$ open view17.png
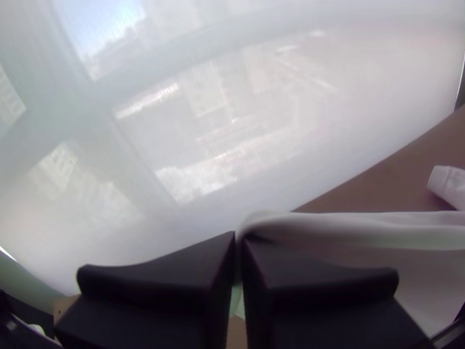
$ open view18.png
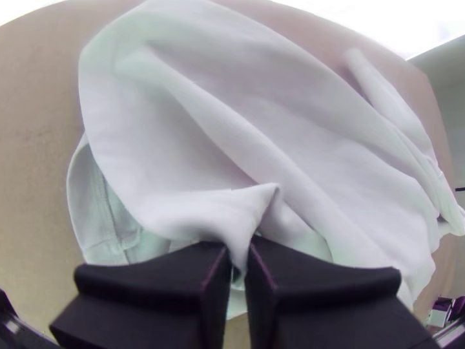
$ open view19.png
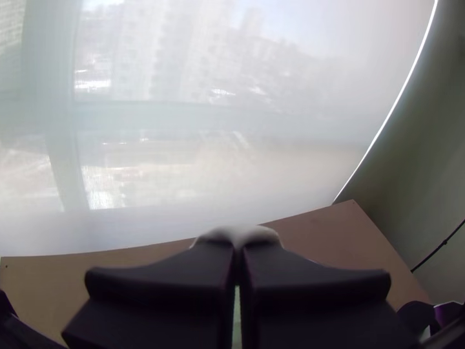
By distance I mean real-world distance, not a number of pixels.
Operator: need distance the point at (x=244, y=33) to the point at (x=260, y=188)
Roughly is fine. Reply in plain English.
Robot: roughly 59 cm
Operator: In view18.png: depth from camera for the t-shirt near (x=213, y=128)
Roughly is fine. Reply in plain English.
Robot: About 15 cm.
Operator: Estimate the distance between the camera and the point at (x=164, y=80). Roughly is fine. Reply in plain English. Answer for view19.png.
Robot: That's 46 cm.
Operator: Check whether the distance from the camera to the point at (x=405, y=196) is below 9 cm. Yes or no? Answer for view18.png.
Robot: No
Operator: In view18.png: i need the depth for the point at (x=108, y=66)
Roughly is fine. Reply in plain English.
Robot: Approximately 13 cm.
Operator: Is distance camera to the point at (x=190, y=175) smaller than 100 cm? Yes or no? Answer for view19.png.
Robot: Yes
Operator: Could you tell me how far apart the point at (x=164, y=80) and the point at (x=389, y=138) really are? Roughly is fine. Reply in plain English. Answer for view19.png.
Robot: Roughly 119 cm in a straight line.
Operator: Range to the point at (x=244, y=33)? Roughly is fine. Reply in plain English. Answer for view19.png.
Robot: Around 45 cm.
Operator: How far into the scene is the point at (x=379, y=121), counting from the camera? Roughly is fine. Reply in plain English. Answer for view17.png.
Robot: 54 cm from the camera.
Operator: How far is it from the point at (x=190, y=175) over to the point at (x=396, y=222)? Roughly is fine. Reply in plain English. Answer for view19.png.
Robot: ~195 cm
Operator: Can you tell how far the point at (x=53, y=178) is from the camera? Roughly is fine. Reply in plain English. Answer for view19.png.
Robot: Approximately 47 cm.
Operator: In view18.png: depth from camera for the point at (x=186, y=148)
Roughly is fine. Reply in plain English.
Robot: Approximately 15 cm.
